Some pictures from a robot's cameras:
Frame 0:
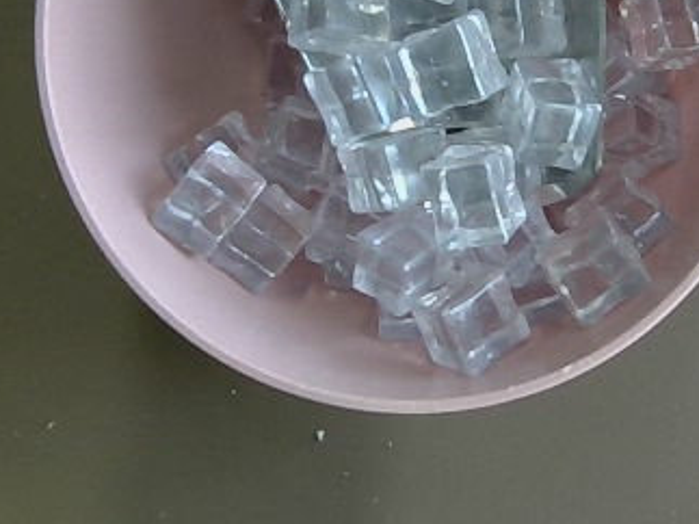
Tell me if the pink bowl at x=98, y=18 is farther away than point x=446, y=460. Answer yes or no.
No
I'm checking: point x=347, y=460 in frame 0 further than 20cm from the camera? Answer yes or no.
Yes
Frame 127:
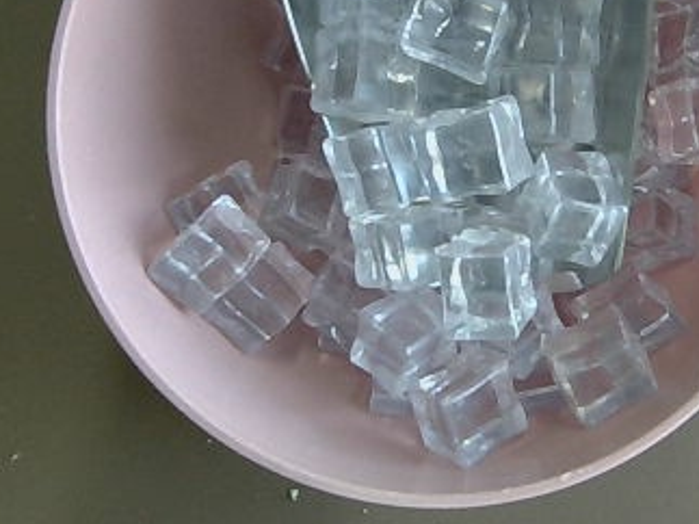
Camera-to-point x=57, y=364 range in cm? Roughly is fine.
37cm
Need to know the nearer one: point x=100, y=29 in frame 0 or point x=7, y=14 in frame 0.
Point x=100, y=29 in frame 0
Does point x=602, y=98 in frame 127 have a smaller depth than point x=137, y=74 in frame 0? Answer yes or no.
Yes
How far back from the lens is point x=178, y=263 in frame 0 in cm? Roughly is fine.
30cm
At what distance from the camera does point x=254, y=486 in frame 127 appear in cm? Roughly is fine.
36cm
